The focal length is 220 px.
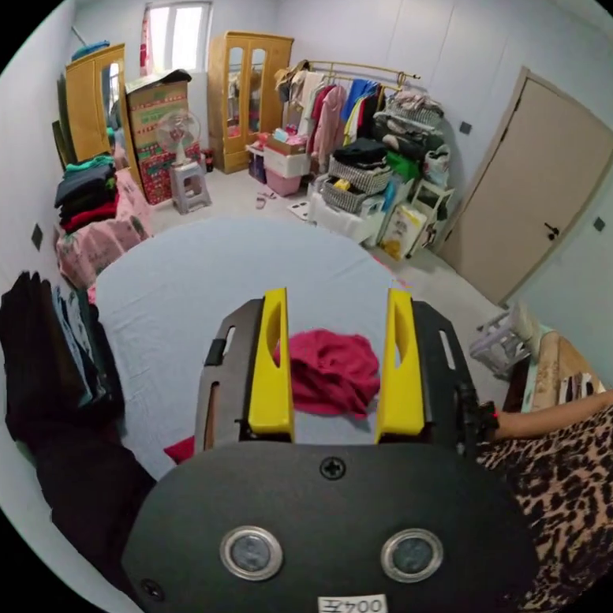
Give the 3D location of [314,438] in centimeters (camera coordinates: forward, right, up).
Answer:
(50.5, 1.2, -33.0)

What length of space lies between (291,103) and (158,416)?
10.484 ft

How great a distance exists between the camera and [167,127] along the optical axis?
5.262 ft

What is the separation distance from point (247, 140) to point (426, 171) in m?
2.650

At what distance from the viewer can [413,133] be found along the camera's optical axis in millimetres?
1358

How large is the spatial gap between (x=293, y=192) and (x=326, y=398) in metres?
2.827

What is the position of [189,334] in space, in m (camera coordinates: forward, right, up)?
(0.643, -0.363, -0.087)

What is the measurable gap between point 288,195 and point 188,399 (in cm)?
280.4

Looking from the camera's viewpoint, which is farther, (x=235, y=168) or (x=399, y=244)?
(x=235, y=168)

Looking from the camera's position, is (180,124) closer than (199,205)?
Yes

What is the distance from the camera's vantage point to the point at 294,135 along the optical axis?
2.188 metres

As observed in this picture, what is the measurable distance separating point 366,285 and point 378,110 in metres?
1.896

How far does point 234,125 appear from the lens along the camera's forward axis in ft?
8.488

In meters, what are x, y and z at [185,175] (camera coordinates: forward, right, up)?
(2.108, -1.449, 1.469)

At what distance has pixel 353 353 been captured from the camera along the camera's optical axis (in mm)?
631

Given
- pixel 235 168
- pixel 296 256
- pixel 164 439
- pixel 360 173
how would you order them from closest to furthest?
pixel 164 439
pixel 296 256
pixel 360 173
pixel 235 168

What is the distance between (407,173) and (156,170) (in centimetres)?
296.5

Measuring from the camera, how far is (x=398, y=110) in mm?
1333

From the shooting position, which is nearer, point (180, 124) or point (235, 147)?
point (180, 124)

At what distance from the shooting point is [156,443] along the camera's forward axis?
45.4 cm

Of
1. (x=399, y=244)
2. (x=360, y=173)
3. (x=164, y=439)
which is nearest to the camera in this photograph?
(x=164, y=439)

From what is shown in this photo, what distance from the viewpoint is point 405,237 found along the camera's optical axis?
1961 millimetres

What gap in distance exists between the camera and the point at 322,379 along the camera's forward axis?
58.4cm
